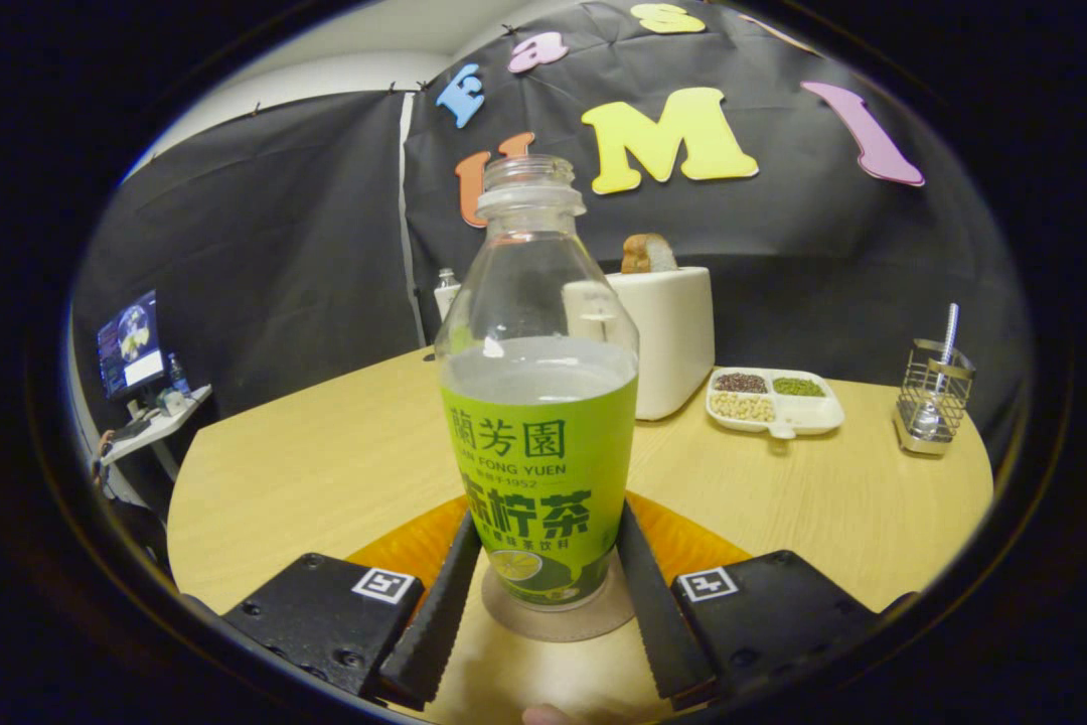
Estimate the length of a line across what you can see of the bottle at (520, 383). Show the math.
Physical span ≈ 5.7 cm
Edge pixels: (440, 383), (636, 383)
Span in pixels = 636 - 440 = 196 px
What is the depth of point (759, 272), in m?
0.43
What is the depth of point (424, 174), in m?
0.86
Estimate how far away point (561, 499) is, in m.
0.09
